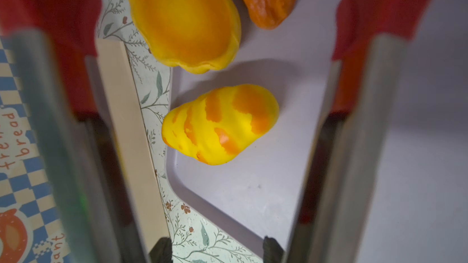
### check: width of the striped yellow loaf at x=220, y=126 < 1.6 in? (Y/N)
N

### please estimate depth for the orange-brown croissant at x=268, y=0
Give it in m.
about 0.120 m

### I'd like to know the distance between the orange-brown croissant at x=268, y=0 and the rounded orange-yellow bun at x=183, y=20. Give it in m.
about 0.058 m

